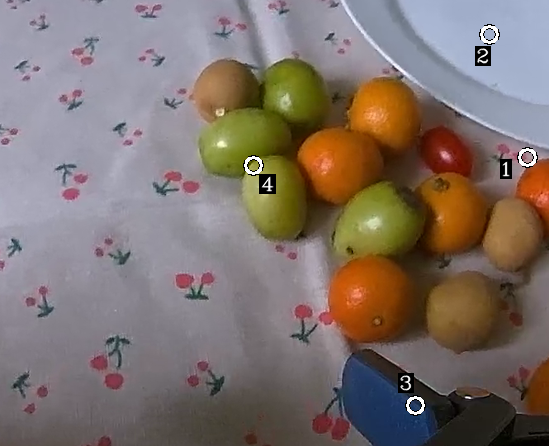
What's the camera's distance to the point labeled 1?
Approx. 27.1cm
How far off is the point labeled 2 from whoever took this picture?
Approx. 31.0cm
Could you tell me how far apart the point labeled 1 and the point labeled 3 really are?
Approx. 19.5cm
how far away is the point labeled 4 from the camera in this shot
Approx. 22.4cm
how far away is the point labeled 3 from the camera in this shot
Approx. 11.1cm
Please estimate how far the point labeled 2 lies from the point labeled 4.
Approx. 17.3cm
